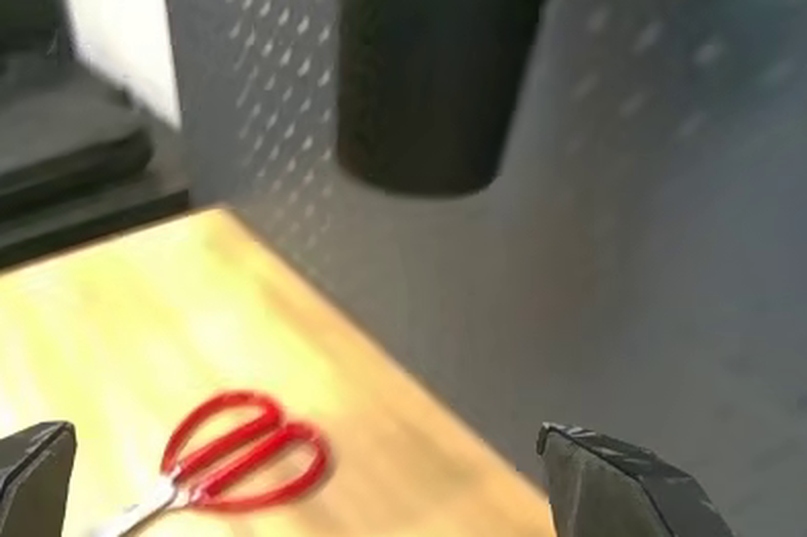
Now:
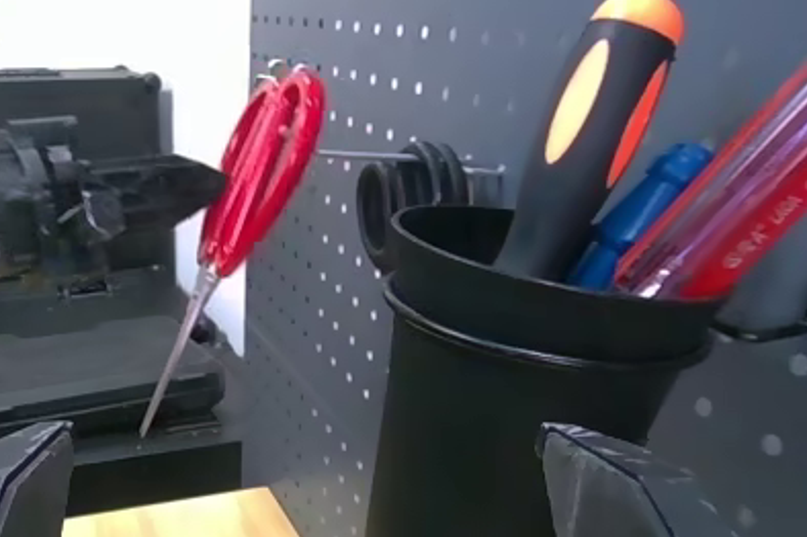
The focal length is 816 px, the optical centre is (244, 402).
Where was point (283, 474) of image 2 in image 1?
[238, 186]
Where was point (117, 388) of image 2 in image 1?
[45, 159]
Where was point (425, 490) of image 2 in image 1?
[386, 37]
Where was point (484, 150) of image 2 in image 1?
out of view
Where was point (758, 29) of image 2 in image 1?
out of view
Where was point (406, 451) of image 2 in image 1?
[366, 6]
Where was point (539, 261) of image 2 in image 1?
out of view
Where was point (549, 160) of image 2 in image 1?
out of view
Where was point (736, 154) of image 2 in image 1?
out of view
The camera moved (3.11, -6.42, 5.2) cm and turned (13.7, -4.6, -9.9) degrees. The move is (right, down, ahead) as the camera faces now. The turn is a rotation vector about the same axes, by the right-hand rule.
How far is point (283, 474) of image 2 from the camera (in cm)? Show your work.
Same point in image 1: (238, 186)
Lens distortion: small
Corrected for the turn = (238, 186) rotated by (-13.7, 4.6, 9.9) degrees = (322, 392)
Disparity in y = 392 - 474 = -82 px
Pixels from centre = 392 - 402 = -10 px
Depth = (focal length * move down - pixels from centre * move ahead) / disparity = (816 * (-6.42) - (-10) * 5.2) / (-82) = (-5238.72 - (-52)) / (-82) = -5186.72 / (-82) = 63.3 cm
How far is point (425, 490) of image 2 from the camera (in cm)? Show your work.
Same point in image 1: (386, 37)
Lens distortion: small
Corrected for the turn = (386, 37) rotated by (-13.7, 4.6, 9.9) degrees = (484, 280)
Disparity in y = 280 - 490 = -210 px
Pixels from centre = 280 - 402 = -122 px
Depth = (focal length * move down - pixels from centre * move ahead) / disparity = (816 * (-6.42) - (-122) * 5.2) / (-210) = (-5238.72 - (-634.4)) / (-210) = -4604.32 / (-210) = 21.9 cm
